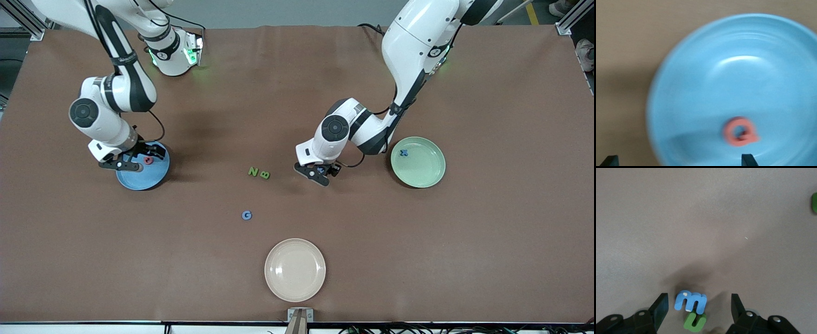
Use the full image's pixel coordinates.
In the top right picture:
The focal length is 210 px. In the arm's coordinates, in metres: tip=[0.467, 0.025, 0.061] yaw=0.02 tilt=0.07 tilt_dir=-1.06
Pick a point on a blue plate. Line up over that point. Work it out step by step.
Blue plate: at (763, 76)
Going straight down, the gripper lands at: (681, 129)
Gap right in the image: about 0.087 m
Gap up in the image: about 0.055 m
Image right, in the arm's axes = (cos(yaw), sin(yaw)) = (cos(0.02), sin(0.02)) = (1.000, 0.020)
Image up, in the arm's axes = (-sin(yaw), cos(yaw)) = (-0.020, 1.000)
Move = gap right * image right + gap up * image up = 0.087 * (1.000, 0.020) + 0.055 * (-0.020, 1.000) = (0.086, 0.057) m
Target = tip + move = (0.467, 0.025) + (0.086, 0.057) = (0.553, 0.082) m
Length of the move = sqrt(0.086^2 + 0.057^2) = 0.103 m
Lined up already (within 0.02 m)? 0.103 >= 0.02, so no
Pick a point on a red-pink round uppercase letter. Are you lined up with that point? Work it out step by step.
Red-pink round uppercase letter: at (740, 132)
Going straight down, the gripper lands at: (681, 129)
Gap right in the image: about 0.065 m
Gap up in the image: about -0.006 m
Image right, in the arm's axes = (cos(yaw), sin(yaw)) = (cos(0.02), sin(0.02)) = (1.000, 0.020)
Image up, in the arm's axes = (-sin(yaw), cos(yaw)) = (-0.020, 1.000)
Move = gap right * image right + gap up * image up = 0.065 * (1.000, 0.020) + (-0.006) * (-0.020, 1.000) = (0.065, -0.005) m
Target = tip + move = (0.467, 0.025) + (0.065, -0.005) = (0.532, 0.020) m
Length of the move = sqrt(0.065^2 + (-0.005)^2) = 0.065 m
Lined up (within 0.02 m)? 0.065 >= 0.02, so no
